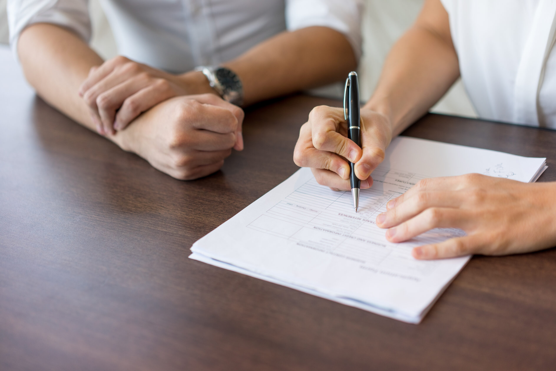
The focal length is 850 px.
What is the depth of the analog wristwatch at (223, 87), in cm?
95.8
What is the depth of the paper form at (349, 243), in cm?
77.8
